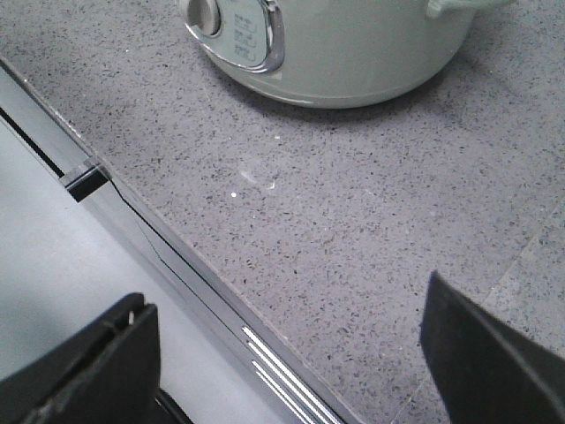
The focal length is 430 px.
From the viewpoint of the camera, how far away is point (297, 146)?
34.7 centimetres

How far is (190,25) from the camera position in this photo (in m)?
0.322

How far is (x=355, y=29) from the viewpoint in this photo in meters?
0.276

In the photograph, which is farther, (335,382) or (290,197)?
(290,197)

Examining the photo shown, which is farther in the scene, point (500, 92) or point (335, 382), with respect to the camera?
point (500, 92)

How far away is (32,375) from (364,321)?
0.230 m

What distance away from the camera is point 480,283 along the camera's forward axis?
293 millimetres

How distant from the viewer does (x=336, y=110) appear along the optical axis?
36.5 centimetres

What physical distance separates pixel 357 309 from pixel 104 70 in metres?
0.294

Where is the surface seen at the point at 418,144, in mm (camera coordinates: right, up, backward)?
(111, 46, -349)

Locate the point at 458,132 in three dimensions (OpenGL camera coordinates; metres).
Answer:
(0.145, 0.056, -0.355)

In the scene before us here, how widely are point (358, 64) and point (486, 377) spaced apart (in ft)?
0.828

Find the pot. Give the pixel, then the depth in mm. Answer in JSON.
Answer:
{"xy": [354, 45], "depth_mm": 286}

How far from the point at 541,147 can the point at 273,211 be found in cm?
22.0

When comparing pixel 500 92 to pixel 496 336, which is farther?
pixel 500 92

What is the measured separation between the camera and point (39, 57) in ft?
1.283

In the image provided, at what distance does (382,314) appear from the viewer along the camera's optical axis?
0.282m

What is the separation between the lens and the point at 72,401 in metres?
0.074
